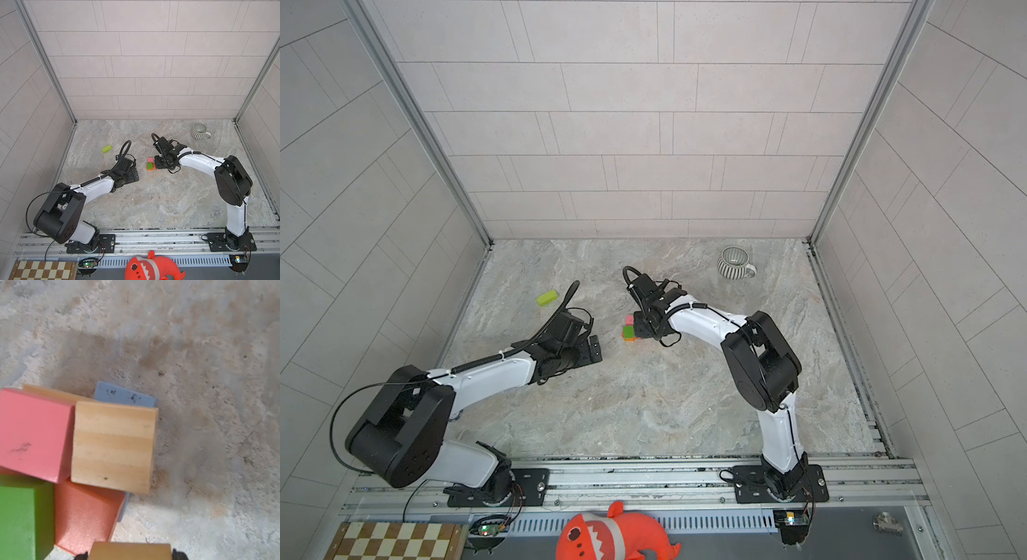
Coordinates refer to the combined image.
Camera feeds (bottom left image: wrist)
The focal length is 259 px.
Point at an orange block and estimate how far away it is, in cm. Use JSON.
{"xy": [87, 523], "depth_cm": 11.3}
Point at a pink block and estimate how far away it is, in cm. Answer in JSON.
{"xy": [31, 440], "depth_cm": 10.0}
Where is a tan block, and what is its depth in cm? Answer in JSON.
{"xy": [112, 447], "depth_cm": 9.5}
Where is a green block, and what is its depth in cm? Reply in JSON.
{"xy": [10, 519], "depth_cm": 10.4}
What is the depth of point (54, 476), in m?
0.100
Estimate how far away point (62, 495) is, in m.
0.114
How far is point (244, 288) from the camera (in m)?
0.124
